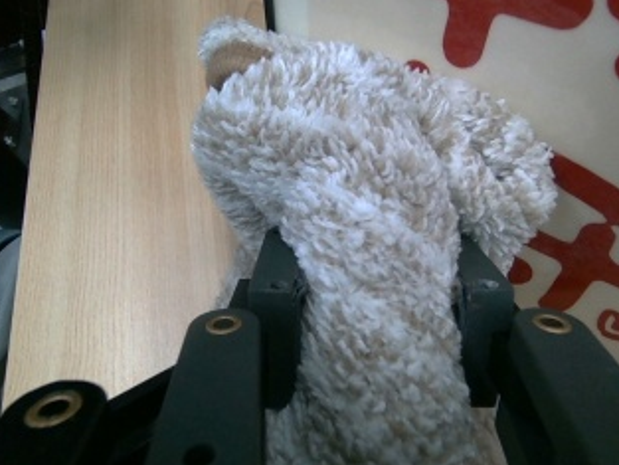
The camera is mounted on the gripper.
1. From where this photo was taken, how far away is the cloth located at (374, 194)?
It's about 81 mm away.
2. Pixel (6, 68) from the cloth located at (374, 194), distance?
Roughly 1611 mm.
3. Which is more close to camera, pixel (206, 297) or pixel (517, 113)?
Pixel (517, 113).
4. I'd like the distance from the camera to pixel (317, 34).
That's 95 mm.
